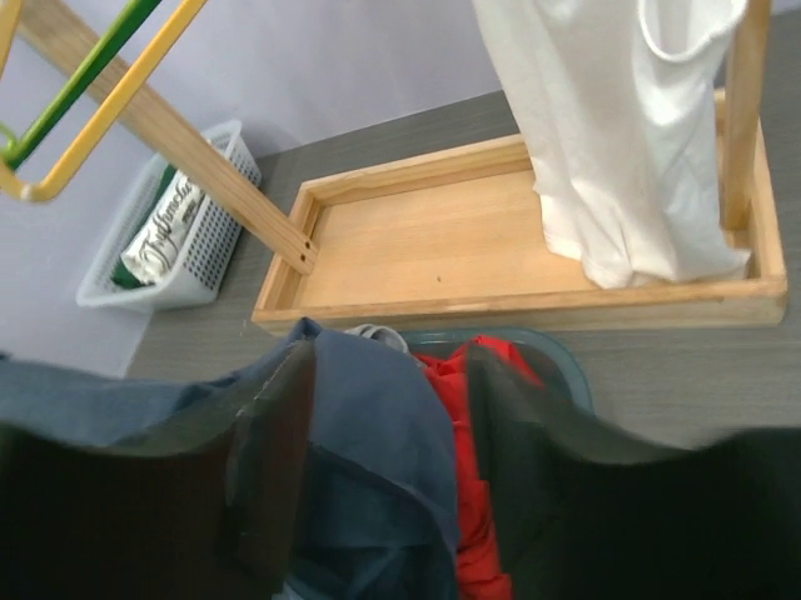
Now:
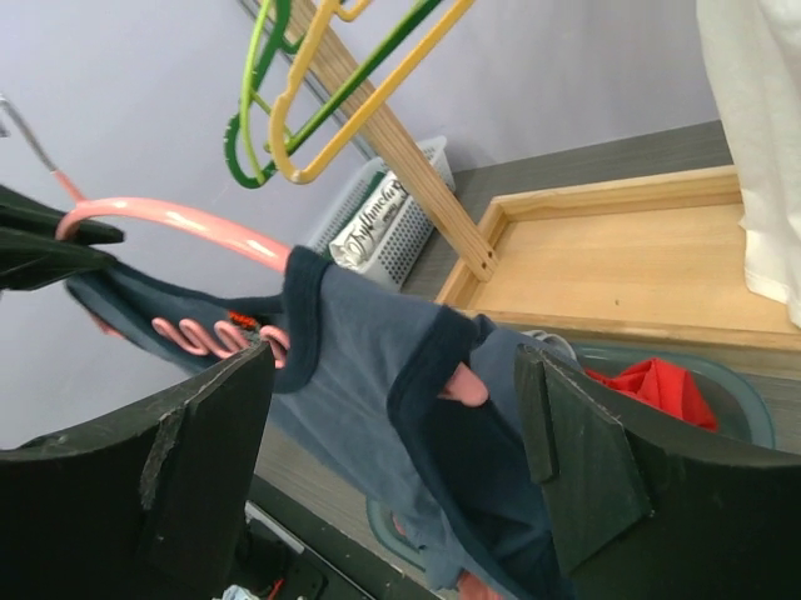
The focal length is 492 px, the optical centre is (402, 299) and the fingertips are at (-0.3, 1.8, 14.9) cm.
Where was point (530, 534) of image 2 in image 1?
[385, 558]
